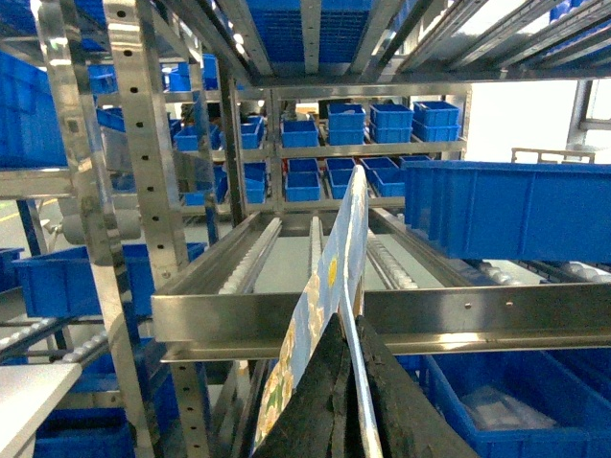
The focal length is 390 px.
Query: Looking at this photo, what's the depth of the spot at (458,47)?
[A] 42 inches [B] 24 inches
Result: A
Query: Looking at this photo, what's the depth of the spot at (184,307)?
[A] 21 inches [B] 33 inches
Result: A
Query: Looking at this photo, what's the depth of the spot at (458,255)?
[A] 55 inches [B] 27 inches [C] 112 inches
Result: B
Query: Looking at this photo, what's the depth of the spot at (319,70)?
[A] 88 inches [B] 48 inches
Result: B
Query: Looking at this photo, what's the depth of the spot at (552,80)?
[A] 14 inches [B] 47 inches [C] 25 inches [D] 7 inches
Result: B
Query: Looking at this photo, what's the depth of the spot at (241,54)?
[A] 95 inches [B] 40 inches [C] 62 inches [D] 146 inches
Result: B
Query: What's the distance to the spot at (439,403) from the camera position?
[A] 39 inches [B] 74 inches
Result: A
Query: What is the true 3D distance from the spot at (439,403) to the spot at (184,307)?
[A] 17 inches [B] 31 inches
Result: B
